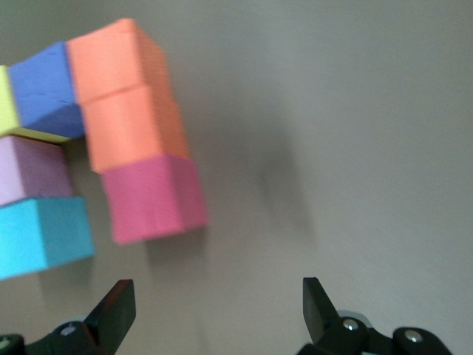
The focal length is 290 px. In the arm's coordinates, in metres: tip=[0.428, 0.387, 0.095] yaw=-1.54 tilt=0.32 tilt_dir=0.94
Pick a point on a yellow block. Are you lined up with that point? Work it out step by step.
Yellow block: pixel (10, 127)
Spot straight below the gripper: (252, 252)
Gap right in the picture ≈ -0.206 m
Gap up in the picture ≈ 0.113 m
Picture right, in the arm's axes = (cos(yaw), sin(yaw)) = (cos(-1.54), sin(-1.54)) = (0.031, -1.000)
Picture up, in the arm's axes = (-sin(yaw), cos(yaw)) = (1.000, 0.031)
Move = gap right · picture right + gap up · picture up = -0.206 · (0.031, -1.000) + 0.113 · (1.000, 0.031) = (0.107, 0.210) m
Target = tip + move = (0.428, 0.387) + (0.107, 0.210) = (0.535, 0.597) m
Length of the move = √(0.107² + 0.210²) = 0.236 m
Lined up (within 0.02 m)? 0.236 ≥ 0.02, so no
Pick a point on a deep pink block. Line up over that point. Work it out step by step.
Deep pink block: pixel (155, 195)
Spot straight below the gripper: (252, 252)
Gap right in the picture ≈ -0.061 m
Gap up in the picture ≈ 0.051 m
Picture right, in the arm's axes = (cos(yaw), sin(yaw)) = (cos(-1.54), sin(-1.54)) = (0.031, -1.000)
Picture up, in the arm's axes = (-sin(yaw), cos(yaw)) = (1.000, 0.031)
Move = gap right · picture right + gap up · picture up = -0.061 · (0.031, -1.000) + 0.051 · (1.000, 0.031) = (0.049, 0.063) m
Target = tip + move = (0.428, 0.387) + (0.049, 0.063) = (0.477, 0.450) m
Length of the move = √(0.049² + 0.063²) = 0.080 m
Already lined up (within 0.02 m)? 0.080 ≥ 0.02, so no
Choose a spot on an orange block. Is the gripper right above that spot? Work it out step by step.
Orange block: pixel (134, 126)
Spot straight below the gripper: (252, 252)
Gap right in the picture ≈ -0.082 m
Gap up in the picture ≈ 0.107 m
Picture right, in the arm's axes = (cos(yaw), sin(yaw)) = (cos(-1.54), sin(-1.54)) = (0.031, -1.000)
Picture up, in the arm's axes = (-sin(yaw), cos(yaw)) = (1.000, 0.031)
Move = gap right · picture right + gap up · picture up = -0.082 · (0.031, -1.000) + 0.107 · (1.000, 0.031) = (0.104, 0.085) m
Target = tip + move = (0.428, 0.387) + (0.104, 0.085) = (0.532, 0.472) m
Length of the move = √(0.104² + 0.085²) = 0.134 m
Lined up (within 0.02 m)? 0.134 ≥ 0.02, so no
